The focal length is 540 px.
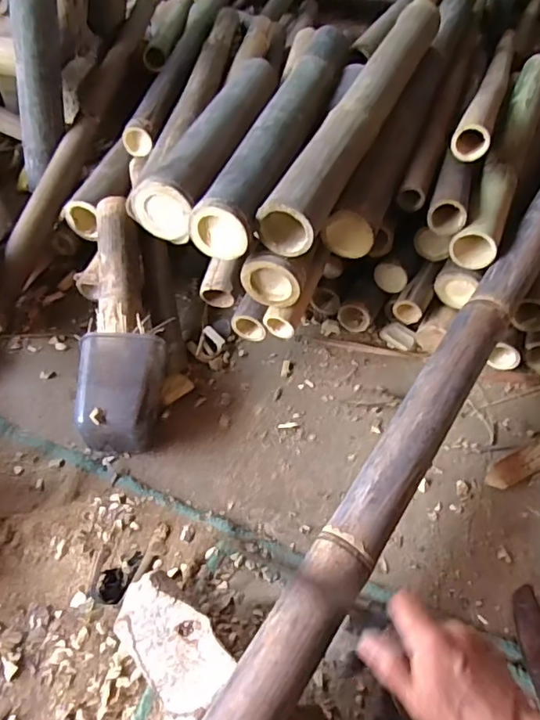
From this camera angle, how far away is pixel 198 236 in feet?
2.147

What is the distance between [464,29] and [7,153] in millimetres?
1000

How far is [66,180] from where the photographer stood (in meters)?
0.937

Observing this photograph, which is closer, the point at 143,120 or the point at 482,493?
the point at 482,493

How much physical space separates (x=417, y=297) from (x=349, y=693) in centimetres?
52.3

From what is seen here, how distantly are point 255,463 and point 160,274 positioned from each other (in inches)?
13.12

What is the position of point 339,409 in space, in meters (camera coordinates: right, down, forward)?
(0.100, 0.072, 0.779)

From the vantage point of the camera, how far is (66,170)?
36.76 inches

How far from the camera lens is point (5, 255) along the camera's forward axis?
0.826m

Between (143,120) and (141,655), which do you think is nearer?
(141,655)

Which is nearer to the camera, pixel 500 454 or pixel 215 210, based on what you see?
pixel 215 210

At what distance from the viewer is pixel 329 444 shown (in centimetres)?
74.6

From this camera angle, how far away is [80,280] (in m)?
0.827

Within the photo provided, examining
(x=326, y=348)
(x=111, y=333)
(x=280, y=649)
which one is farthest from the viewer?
(x=326, y=348)

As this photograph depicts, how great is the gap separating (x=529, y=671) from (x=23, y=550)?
57.0cm

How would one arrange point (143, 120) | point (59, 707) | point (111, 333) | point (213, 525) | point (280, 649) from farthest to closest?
point (143, 120) → point (111, 333) → point (213, 525) → point (59, 707) → point (280, 649)

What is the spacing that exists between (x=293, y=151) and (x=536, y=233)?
0.369 meters

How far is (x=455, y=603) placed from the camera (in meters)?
0.620

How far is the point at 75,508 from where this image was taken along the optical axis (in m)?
0.653

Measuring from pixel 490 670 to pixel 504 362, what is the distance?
0.487m

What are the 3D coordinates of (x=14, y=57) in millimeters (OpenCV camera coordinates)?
(-438, -519, 922)

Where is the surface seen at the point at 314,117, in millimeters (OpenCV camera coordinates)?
(67, -370, 820)

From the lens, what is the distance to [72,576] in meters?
0.603
